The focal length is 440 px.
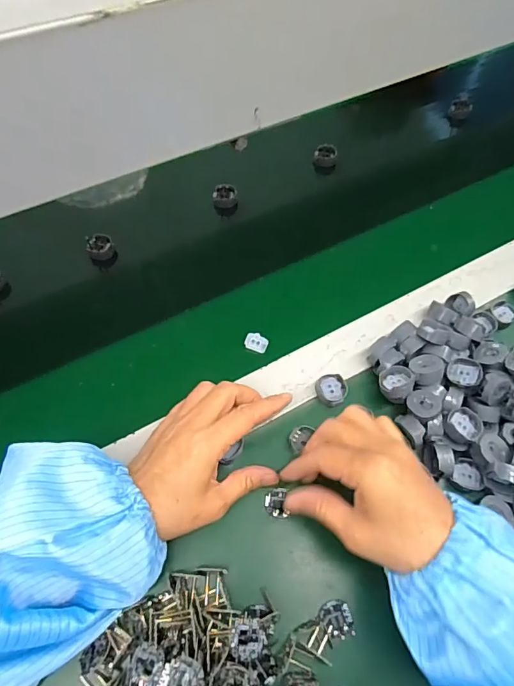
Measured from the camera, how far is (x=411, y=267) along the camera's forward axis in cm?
49.3

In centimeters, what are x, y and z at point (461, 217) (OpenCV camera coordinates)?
(24.0, -14.7, 52.0)

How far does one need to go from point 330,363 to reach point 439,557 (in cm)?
19.5

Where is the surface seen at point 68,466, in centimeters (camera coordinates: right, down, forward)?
(-12.5, 8.2, 29.3)

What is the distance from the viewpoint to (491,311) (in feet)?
1.442

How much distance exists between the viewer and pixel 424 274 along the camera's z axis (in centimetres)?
48.5

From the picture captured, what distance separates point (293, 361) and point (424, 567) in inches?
8.09

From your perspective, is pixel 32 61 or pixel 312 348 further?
pixel 312 348

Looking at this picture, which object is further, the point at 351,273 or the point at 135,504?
the point at 351,273

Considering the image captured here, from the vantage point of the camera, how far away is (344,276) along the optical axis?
484 millimetres

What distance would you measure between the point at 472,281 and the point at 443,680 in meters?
0.361

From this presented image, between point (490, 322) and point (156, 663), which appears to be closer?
point (156, 663)

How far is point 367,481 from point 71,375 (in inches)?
11.19

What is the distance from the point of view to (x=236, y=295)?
0.450m

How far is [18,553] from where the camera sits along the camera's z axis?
248 mm

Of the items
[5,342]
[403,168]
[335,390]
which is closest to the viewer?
[335,390]

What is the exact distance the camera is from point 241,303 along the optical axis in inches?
17.59

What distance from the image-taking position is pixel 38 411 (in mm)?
416

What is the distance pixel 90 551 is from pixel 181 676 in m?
0.105

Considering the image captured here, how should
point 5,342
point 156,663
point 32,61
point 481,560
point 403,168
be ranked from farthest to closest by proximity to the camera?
point 403,168 > point 5,342 > point 156,663 > point 481,560 > point 32,61

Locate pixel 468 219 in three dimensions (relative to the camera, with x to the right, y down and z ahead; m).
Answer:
(0.246, -0.144, 0.517)

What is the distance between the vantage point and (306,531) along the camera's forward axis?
35.4 cm

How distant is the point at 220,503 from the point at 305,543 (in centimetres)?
8.0
